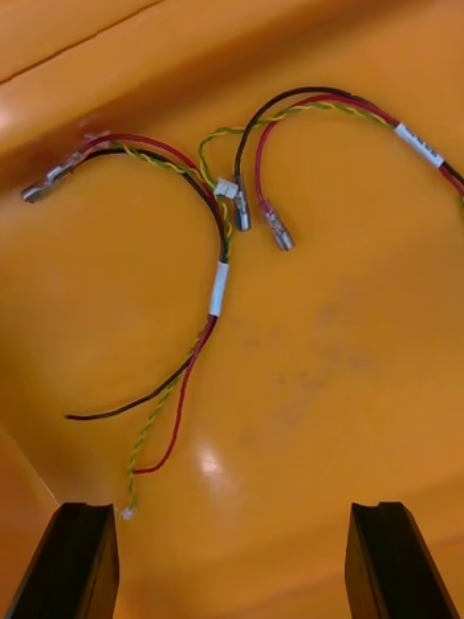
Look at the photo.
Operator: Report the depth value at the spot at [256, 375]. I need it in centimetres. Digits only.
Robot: 24.2
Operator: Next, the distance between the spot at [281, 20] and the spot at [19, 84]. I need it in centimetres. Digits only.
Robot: 6.9
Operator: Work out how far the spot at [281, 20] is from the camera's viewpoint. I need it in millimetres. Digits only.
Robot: 129
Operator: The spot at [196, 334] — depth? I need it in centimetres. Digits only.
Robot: 23.2
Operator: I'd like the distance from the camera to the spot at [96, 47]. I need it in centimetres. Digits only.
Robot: 12.5
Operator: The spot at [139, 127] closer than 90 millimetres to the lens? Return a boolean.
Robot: false
